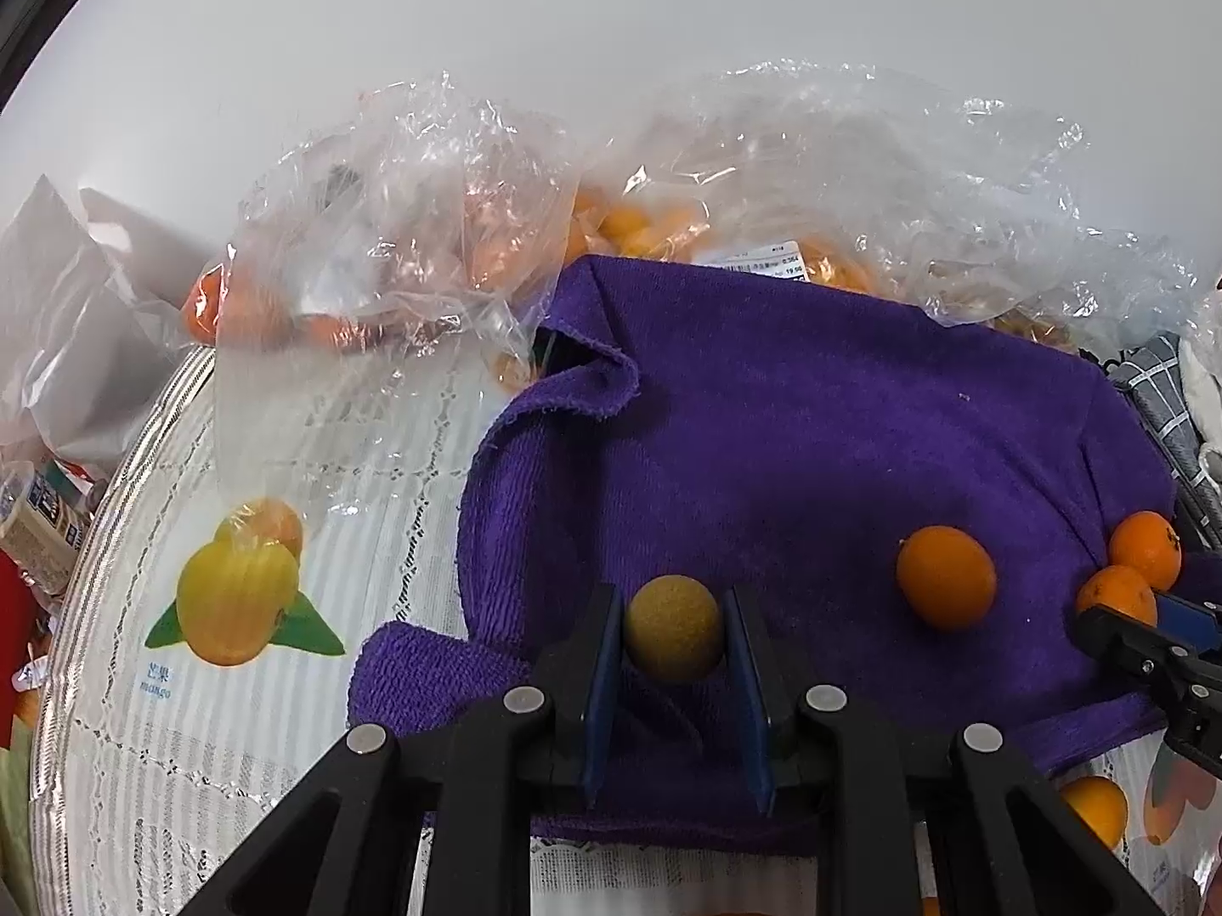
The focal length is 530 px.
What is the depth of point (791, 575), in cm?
16.4
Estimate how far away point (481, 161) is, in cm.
19.5
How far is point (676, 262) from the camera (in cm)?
22.7
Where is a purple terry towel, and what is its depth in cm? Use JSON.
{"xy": [733, 427], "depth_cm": 20.5}
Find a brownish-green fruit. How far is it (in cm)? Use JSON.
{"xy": [672, 619], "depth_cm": 10.6}
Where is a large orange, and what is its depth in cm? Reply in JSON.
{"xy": [946, 573], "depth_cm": 14.4}
